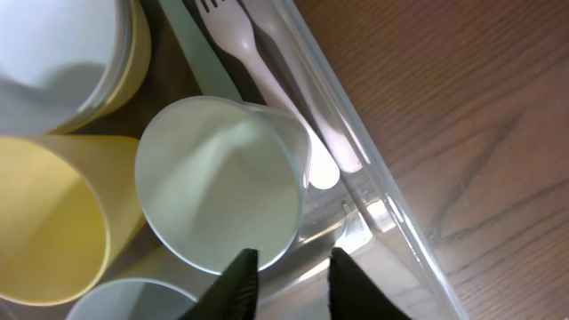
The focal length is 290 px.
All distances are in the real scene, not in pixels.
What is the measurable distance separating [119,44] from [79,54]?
0.060 m

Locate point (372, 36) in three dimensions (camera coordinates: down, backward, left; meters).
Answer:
(-0.084, -0.193, -0.057)

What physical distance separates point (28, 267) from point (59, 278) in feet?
0.050

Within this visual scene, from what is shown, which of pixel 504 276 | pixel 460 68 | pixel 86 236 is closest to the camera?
pixel 86 236

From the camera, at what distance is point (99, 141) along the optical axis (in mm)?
153

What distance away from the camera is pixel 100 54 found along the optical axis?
0.177 m

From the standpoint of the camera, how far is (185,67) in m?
0.195

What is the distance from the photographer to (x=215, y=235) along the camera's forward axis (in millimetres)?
133

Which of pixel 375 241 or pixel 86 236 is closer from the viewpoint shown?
pixel 86 236

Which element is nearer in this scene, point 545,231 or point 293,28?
point 293,28

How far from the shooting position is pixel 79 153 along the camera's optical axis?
0.419 feet

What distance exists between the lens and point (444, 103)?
0.199 metres

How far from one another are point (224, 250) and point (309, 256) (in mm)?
104

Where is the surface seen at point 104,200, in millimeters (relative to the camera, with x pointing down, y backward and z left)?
(17, -120, 76)

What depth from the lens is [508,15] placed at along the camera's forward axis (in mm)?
189

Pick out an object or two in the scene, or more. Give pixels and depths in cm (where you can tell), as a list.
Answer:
- yellow cup [53,218]: 16.5 cm
- pale cup [218,181]
- white fork [241,40]: 19.2 cm
- yellow bowl [134,76]: 16.8 cm
- spoon [341,149]: 20.5 cm
- green utensil [200,62]: 19.4 cm

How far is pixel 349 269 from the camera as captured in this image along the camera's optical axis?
0.077m

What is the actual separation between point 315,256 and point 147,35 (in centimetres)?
19.0
